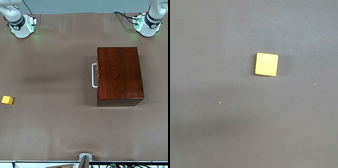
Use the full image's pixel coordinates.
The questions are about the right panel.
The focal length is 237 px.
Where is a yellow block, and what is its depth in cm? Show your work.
Position in the image: (267, 63)
Edge pixels: (265, 76), (267, 53)
Apparent size = sqrt((267 - 265)^2 + (76 - 53)^2) = 23 px
Physical size: about 5.4 cm
Distance from the camera = focal length * physical size / apparent size = 237 * 5.4 / 23 = 55.6 cm
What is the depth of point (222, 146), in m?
0.623
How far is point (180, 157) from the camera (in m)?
0.628
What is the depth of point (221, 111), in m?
0.610
